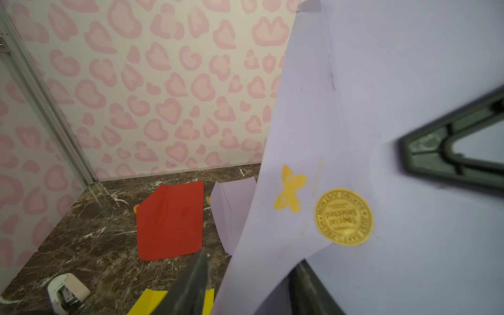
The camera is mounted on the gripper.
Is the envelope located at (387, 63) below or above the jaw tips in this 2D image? above
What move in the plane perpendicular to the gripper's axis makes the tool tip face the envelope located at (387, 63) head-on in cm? 6.8 cm right; 8.7 cm up
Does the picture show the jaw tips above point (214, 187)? no
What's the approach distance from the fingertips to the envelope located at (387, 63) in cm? 3.2 cm
